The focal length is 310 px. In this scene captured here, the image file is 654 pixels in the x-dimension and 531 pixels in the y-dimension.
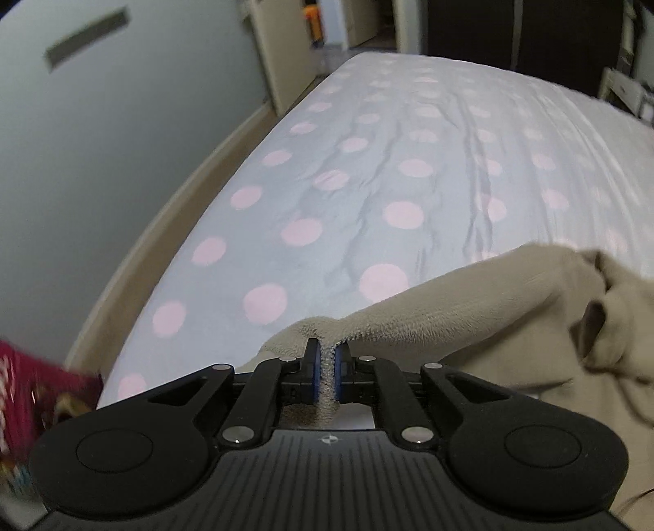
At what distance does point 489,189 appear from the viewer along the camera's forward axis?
1.782 feet

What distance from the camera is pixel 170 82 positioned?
43.56 inches

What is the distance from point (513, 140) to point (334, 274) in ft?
2.05

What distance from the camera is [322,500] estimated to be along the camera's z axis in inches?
1.69

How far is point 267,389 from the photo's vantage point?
0.266ft

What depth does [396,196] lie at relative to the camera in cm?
55.7

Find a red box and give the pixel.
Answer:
(24, 392)

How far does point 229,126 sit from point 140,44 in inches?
30.41

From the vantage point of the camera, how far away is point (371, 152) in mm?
651

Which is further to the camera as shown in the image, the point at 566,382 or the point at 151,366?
the point at 151,366

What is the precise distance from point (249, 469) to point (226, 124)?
1.83 metres

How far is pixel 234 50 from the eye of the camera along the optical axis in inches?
54.15

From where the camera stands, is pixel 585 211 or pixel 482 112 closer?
pixel 585 211

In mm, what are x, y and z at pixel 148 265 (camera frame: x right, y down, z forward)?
(-856, -34, 1278)

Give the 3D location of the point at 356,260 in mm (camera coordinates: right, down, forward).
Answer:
(45, -18, 478)

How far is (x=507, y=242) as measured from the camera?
45.8 centimetres

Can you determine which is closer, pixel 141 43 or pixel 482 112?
pixel 482 112

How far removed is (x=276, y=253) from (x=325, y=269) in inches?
3.73
